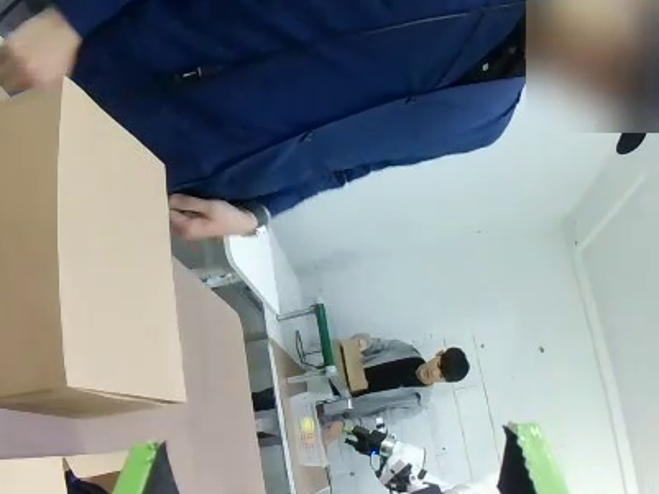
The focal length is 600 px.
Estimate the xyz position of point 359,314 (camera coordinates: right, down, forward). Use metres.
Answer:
(0.185, 0.421, 3.710)

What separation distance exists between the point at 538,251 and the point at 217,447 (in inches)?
129.52

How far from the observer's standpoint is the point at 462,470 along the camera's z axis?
3.229 meters

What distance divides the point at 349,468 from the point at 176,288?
2666 mm

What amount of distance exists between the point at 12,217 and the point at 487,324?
3.475m

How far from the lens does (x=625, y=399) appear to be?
3152mm

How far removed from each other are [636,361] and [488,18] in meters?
2.925

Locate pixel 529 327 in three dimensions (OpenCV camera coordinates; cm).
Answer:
(125.3, 49.3, 355.6)

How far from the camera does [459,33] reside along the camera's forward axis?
0.687 metres

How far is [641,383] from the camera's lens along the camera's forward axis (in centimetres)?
295.2

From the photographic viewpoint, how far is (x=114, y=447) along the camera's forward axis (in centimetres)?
54.3

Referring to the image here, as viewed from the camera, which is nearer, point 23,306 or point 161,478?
point 161,478

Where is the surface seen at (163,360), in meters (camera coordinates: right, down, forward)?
(-0.140, 0.094, 0.481)

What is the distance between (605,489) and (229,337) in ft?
9.767

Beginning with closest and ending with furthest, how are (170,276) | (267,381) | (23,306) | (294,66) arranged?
(23,306) < (170,276) < (294,66) < (267,381)

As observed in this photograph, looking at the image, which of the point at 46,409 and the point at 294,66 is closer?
the point at 46,409

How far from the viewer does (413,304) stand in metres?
3.701

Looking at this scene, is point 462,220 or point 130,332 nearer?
point 130,332

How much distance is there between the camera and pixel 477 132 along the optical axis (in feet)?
2.654

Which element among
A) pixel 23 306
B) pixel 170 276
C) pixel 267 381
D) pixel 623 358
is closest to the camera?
pixel 23 306

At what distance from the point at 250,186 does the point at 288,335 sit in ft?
4.892

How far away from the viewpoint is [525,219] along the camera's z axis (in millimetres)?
3694

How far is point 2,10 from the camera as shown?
1509 mm
